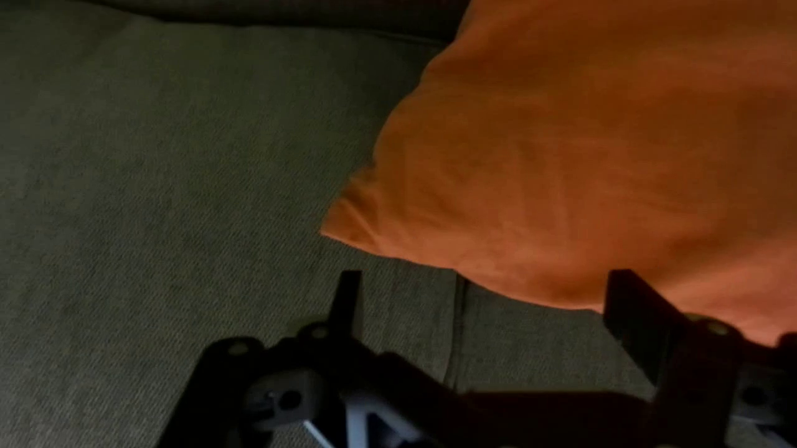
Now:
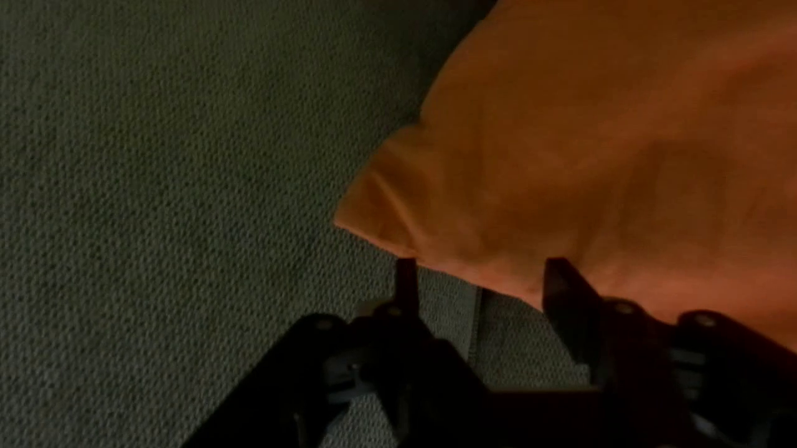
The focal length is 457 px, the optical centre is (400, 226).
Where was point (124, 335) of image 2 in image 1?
[215, 313]
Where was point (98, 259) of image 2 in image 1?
[198, 270]
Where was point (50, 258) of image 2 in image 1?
[173, 272]
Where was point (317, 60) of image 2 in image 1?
[318, 131]
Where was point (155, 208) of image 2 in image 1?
[226, 238]
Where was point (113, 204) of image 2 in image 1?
[203, 238]
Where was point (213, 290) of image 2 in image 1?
[263, 284]
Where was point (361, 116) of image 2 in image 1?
[349, 163]
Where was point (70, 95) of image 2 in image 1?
[176, 178]
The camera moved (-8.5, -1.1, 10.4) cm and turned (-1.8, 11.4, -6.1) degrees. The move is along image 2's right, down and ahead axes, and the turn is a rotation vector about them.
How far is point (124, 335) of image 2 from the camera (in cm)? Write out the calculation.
Match in image 1: (215, 313)
Lens distortion: small
With the camera's turn undone = (215, 313) rotated by (1.8, -11.4, 6.1) degrees = (91, 280)
Shift in y = 280 − 335 = -55 px
Pixels from centre = 280 − 226 = 54 px
Depth = (focal length × move down − pixels from centre × move ahead) ÷ shift = (457 × (-1.1) − 54 × 10.4) ÷ (-55) = (-502.7 − 561.6) ÷ (-55) = -1064.3 ÷ (-55) = 19.4 cm
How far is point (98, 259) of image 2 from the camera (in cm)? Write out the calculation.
Match in image 1: (198, 270)
Lens distortion: small
With the camera's turn undone = (198, 270) rotated by (1.8, -11.4, 6.1) degrees = (74, 230)
Shift in y = 230 − 259 = -29 px
Pixels from centre = 230 − 226 = 4 px
Depth = (focal length × move down − pixels from centre × move ahead) ÷ shift = (457 × (-1.1) − 4 × 10.4) ÷ (-29) = (-502.7 − 41.6) ÷ (-29) = -544.3 ÷ (-29) = 18.8 cm
